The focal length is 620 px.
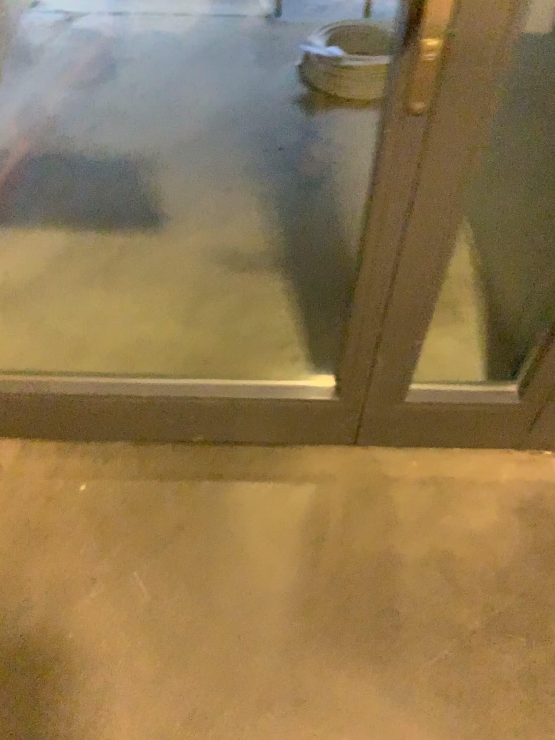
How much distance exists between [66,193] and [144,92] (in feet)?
2.45

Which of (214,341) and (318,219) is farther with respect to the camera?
(318,219)

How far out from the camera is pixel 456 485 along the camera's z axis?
1.49 metres

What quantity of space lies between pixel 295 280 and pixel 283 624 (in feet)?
3.41

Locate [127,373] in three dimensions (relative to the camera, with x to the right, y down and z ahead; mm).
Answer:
(-399, 28, 1667)

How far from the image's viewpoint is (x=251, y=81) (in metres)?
2.72

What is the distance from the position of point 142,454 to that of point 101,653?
18.3 inches

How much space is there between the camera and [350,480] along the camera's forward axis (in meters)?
1.50

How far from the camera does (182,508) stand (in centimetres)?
144

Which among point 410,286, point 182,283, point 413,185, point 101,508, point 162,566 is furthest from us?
point 182,283

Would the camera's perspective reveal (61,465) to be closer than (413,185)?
No

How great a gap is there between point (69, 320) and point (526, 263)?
1.28 m

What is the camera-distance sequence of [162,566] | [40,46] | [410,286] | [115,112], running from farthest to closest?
[40,46], [115,112], [162,566], [410,286]

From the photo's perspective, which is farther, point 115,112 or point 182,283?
point 115,112

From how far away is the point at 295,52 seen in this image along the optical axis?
2.89m

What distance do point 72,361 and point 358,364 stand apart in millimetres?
825

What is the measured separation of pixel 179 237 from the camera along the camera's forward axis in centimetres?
206

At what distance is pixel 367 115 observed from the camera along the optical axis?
2.57m

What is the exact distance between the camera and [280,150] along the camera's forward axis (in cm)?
239

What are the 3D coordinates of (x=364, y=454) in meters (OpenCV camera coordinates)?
(0.22, 0.23, 1.54)

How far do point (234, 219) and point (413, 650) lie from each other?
4.72 ft

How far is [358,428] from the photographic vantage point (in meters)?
1.50

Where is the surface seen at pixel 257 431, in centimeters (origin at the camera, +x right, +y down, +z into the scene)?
(-5, 17, 151)
